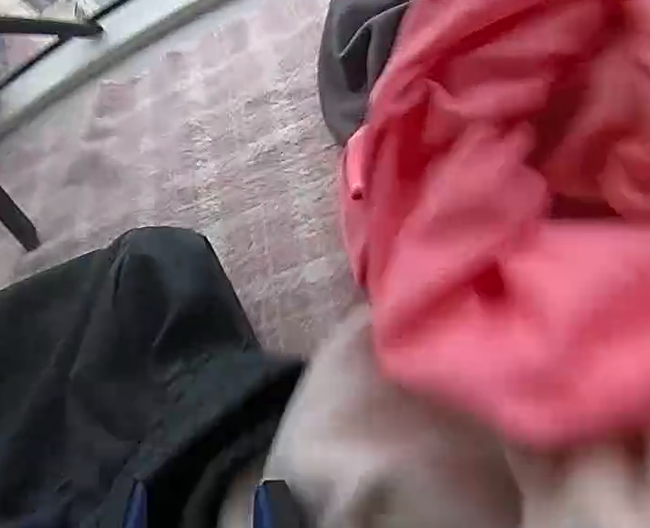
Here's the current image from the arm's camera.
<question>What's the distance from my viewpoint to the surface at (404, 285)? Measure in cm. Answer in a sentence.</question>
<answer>Along the camera's viewing axis, the surface at (404, 285) is 10.1 cm out.</answer>
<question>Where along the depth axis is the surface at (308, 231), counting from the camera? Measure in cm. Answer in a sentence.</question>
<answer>The photo places the surface at (308, 231) at a depth of 24.1 cm.</answer>
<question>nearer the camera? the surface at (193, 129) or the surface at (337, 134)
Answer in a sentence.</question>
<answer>From the camera's viewpoint, the closer of the surface at (193, 129) and the surface at (337, 134) is the surface at (337, 134).</answer>
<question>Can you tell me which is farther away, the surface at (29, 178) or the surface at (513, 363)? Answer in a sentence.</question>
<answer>For the surface at (29, 178) versus the surface at (513, 363), the deeper object is the surface at (29, 178).</answer>
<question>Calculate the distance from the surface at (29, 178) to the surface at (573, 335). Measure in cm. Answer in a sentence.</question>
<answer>The segment joining the surface at (29, 178) and the surface at (573, 335) has a length of 36.8 cm.</answer>
